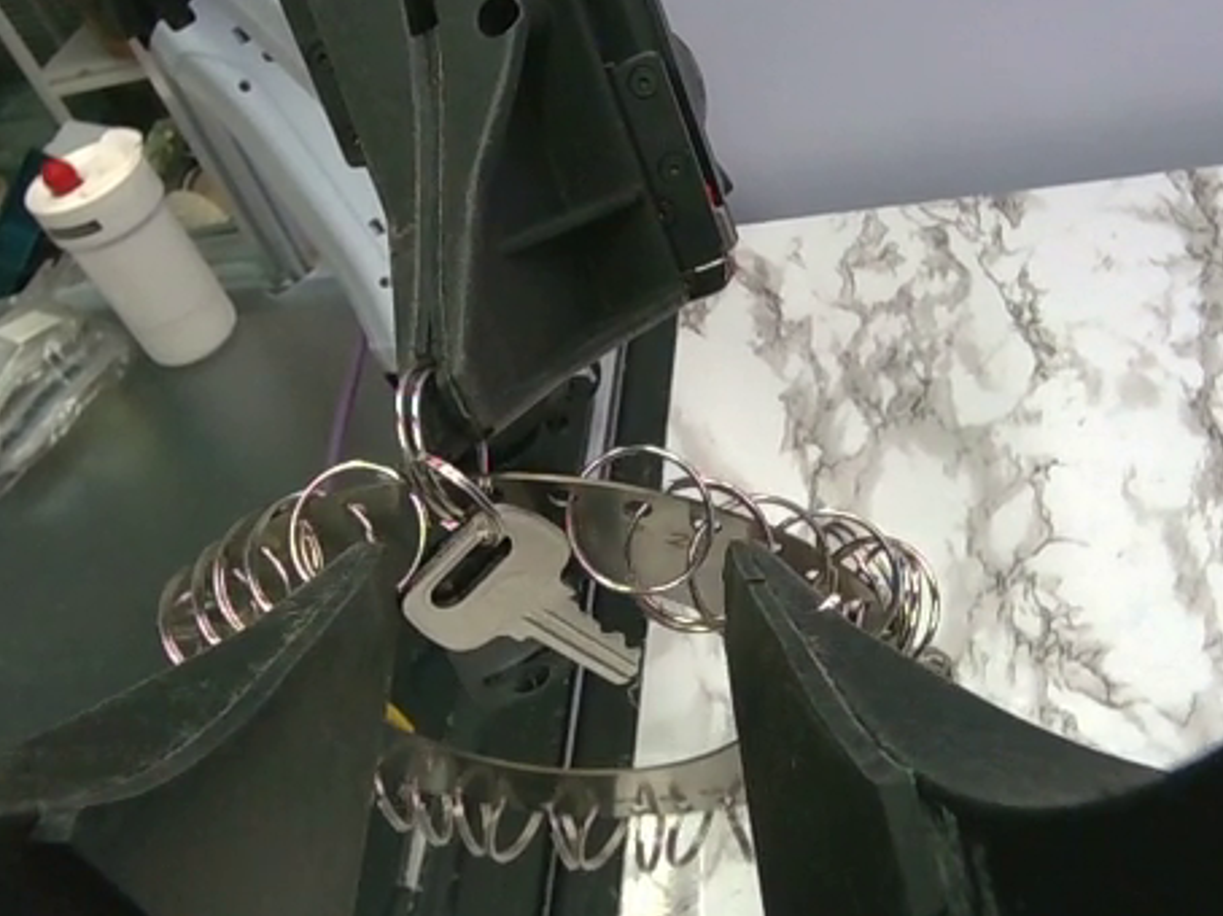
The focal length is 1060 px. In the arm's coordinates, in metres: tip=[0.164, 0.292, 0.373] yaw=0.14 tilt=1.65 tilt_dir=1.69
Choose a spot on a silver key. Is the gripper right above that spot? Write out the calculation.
Silver key: at (523, 599)
Going straight down, the gripper lands at: (564, 583)
Gap right in the picture: about -0.008 m
Gap up in the picture: about 0.002 m
Picture right, in the arm's axes = (cos(yaw), sin(yaw)) = (cos(0.14), sin(0.14)) = (0.990, 0.140)
Picture up, in the arm's axes = (-sin(yaw), cos(yaw)) = (-0.140, 0.990)
Move = gap right * picture right + gap up * picture up = -0.008 * (0.990, 0.140) + 0.002 * (-0.140, 0.990) = (-0.008, 0.001) m
Target = tip + move = (0.164, 0.292) + (-0.008, 0.001) = (0.156, 0.293) m
Distance to move = sqrt((-0.008)^2 + 0.001^2) = 0.008 m
Lined up (within 0.02 m)? 0.008 < 0.02, so yes
